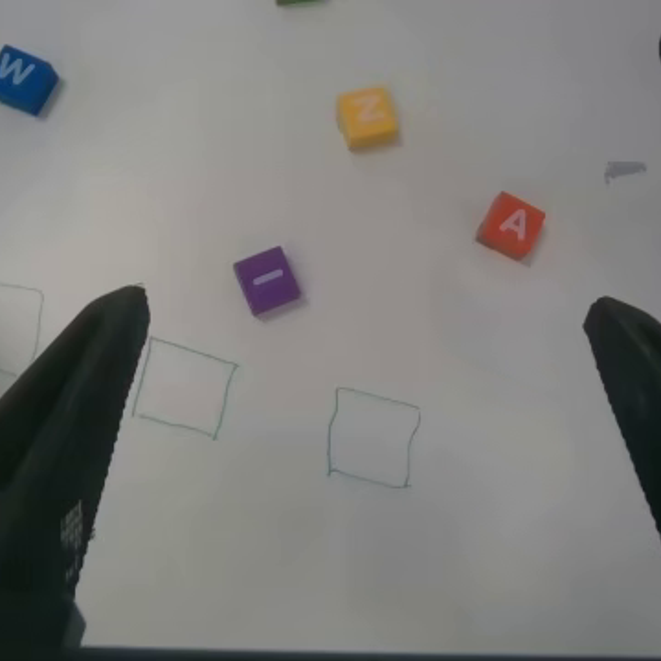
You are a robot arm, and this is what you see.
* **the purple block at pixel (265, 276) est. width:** 3.0 centimetres
